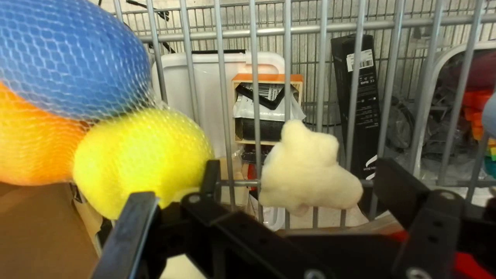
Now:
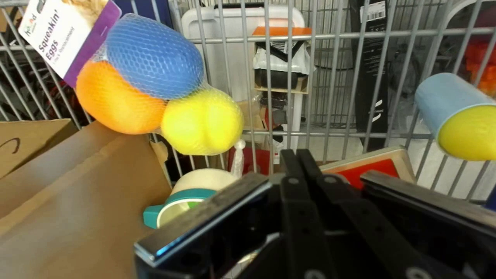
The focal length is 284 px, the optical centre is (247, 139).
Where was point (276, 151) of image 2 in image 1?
[262, 216]
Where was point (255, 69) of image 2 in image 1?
[236, 118]
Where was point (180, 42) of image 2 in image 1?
[105, 19]
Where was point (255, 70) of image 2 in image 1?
[235, 120]
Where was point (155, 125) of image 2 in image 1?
[64, 168]
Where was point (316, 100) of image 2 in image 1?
hidden
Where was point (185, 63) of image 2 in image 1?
[110, 50]
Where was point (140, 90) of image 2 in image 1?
[24, 98]
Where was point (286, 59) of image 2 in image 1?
[270, 107]
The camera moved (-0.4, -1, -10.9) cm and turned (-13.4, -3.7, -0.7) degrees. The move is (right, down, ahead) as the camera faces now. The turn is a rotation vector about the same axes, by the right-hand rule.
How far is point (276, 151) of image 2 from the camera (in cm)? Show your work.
In image 1: (262, 216)
Lens distortion: small
Without the rotation = (262, 216) rotated by (13.4, 3.7, 0.7) degrees = (279, 148)
Parallax in x = 279 − 276 = 3 px, too small to triangulate
Estimated depth ≈ 72.1 cm
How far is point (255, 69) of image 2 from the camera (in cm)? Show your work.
In image 1: (236, 118)
Lens distortion: small
Without the rotation = (236, 118) rotated by (13.4, 3.7, 0.7) degrees = (255, 49)
Parallax in y = 49 − 69 = -20 px
Pixels from centre = 49 − 139 = -90 px
Depth = (focal length × move down − pixels from centre × move ahead) / parallax = (284 × (-1) − (-90) × (-10.9)) / (-20) = (-284 − 981) / (-20) = -1265 / (-20) = 63.2 cm
